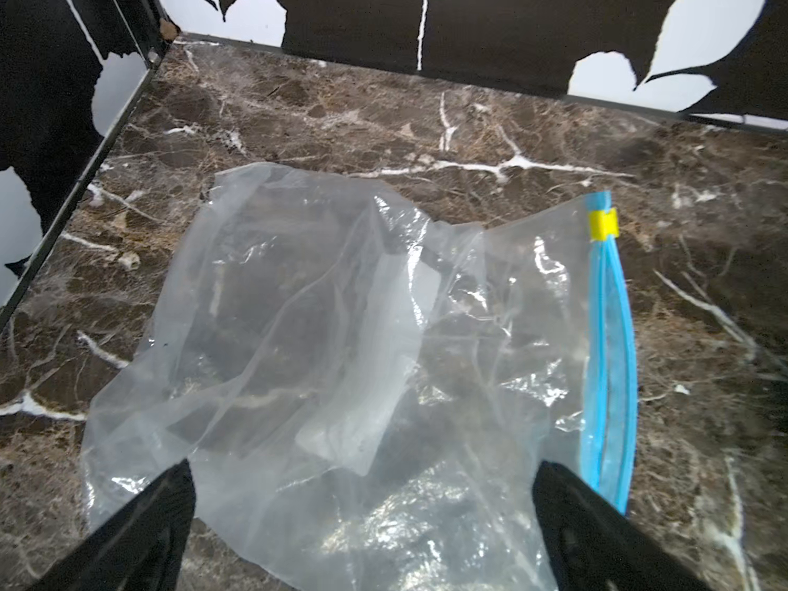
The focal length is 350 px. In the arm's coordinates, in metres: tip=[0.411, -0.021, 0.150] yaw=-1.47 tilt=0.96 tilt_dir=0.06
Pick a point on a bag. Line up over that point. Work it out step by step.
Bag: at (460, 386)
Spot straight below the gripper: (347, 480)
Offset right in the image ≈ 0.074 m
Offset up in the image ≈ 0.051 m
Image right, in the arm's axes = (cos(yaw), sin(yaw)) = (cos(-1.47), sin(-1.47)) = (0.101, -0.995)
Image up, in the arm's axes = (-sin(yaw), cos(yaw)) = (0.995, 0.101)
Move = offset right × image right + offset up × image up = 0.074 × (0.101, -0.995) + 0.051 × (0.995, 0.101) = (0.058, -0.068) m
New position = tip + move = (0.411, -0.021) + (0.058, -0.068) = (0.469, -0.089) m
Distance to move = √(0.058² + (-0.068)²) = 0.089 m
Lined up already (within 0.02 m)? 0.089 ≥ 0.02, so no
